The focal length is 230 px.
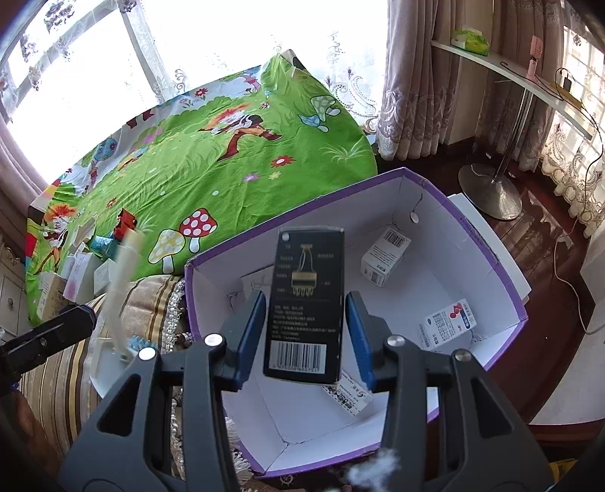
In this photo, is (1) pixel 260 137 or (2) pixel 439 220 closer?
(2) pixel 439 220

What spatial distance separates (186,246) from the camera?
0.269 metres

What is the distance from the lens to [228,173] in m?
0.338

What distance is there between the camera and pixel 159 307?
19.4 cm

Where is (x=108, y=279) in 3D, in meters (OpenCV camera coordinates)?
(-0.253, 0.057, 0.214)

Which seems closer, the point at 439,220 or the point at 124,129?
the point at 439,220

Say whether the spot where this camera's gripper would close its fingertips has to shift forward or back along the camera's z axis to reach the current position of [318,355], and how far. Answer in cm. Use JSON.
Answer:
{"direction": "back", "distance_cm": 3.7}

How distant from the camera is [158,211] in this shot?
32.0cm

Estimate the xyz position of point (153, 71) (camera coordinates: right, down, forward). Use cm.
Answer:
(-52.1, -55.6, 51.4)

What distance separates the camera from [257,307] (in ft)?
0.333

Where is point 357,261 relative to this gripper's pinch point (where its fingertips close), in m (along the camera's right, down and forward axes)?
(0.074, 0.002, 0.203)

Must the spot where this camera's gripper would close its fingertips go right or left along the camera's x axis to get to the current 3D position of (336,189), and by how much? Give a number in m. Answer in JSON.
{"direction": "right", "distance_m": 0.035}

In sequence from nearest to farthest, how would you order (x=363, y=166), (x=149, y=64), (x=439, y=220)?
(x=439, y=220), (x=363, y=166), (x=149, y=64)

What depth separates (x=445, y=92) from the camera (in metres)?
0.788

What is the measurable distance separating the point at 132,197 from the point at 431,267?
0.551m

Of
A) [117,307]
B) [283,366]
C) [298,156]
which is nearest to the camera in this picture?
[283,366]

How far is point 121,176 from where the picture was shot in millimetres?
446

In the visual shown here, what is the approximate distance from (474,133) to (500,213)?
619mm

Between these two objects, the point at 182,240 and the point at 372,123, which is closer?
the point at 182,240

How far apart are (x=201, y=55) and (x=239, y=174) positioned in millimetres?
594

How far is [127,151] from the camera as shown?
21.30 inches

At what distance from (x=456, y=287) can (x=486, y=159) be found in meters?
1.434

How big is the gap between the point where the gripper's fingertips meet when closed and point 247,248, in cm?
15.6

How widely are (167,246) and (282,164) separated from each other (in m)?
0.198

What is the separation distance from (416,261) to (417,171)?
3.153ft

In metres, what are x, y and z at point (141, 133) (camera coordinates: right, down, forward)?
(-0.530, -0.327, 0.556)

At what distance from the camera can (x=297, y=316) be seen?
101 mm
